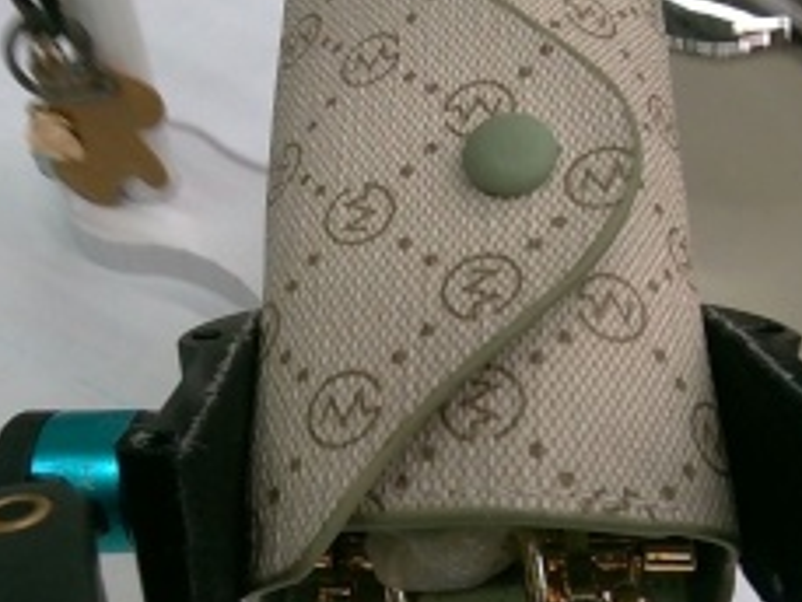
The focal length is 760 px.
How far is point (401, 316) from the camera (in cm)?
9.2
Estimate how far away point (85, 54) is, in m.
0.192
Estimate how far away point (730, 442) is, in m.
0.099
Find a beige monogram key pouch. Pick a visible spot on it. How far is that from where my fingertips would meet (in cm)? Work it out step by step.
Where the fingertips would meet: pixel (478, 463), depth ≈ 11.2 cm
Beige monogram key pouch: pixel (485, 407), depth ≈ 8.8 cm
Ahead = object depth - fingertip depth = 8.8 - 11.2 = -2.4 cm
Right of the fingertips ≈ -0.1 cm
Down from the fingertips ≈ -0.8 cm
Total distance = √(ahead² + right² + down²) = √((-2.4)² + (-0.1)² + (-0.8)²) = 2.5 cm
